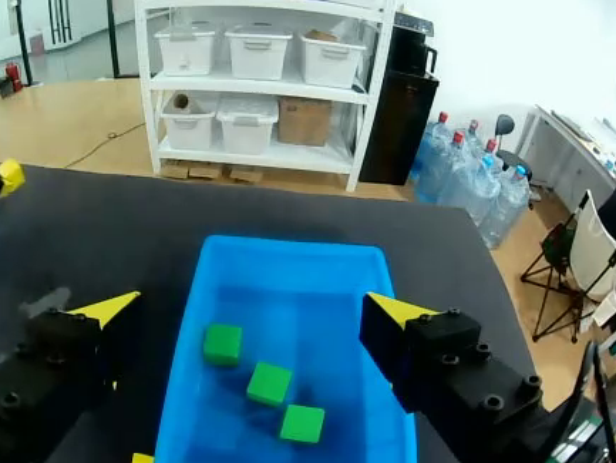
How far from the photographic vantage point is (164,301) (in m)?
0.287

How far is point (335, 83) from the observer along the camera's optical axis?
4.241ft

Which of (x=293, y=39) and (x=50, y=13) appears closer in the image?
(x=293, y=39)

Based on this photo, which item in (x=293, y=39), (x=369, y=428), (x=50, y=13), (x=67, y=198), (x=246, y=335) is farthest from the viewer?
(x=50, y=13)

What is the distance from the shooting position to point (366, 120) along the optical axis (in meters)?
1.415

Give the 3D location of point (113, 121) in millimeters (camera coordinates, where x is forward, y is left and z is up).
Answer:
(1901, 1531, 843)

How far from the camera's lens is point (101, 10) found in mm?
1964

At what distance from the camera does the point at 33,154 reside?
4.809 feet

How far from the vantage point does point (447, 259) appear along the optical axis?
15.51 inches

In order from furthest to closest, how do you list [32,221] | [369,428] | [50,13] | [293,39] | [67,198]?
[50,13] → [293,39] → [67,198] → [32,221] → [369,428]

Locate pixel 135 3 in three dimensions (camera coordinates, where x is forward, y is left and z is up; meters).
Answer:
(0.876, 0.734, 0.997)

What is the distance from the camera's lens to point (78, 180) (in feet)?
1.260

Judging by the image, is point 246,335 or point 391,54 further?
point 391,54

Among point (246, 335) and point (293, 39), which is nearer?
point (246, 335)

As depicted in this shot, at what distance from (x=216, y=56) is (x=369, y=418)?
5.394 feet

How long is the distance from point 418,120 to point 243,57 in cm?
98.3

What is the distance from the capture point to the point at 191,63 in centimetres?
118.7

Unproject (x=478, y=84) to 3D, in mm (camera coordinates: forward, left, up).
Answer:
(1576, -1166, 898)

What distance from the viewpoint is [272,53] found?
1154 millimetres

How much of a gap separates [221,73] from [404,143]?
3.506ft

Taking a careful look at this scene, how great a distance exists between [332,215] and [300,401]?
0.257 meters

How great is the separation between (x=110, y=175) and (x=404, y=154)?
1.587 m

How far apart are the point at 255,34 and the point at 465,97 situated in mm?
1395
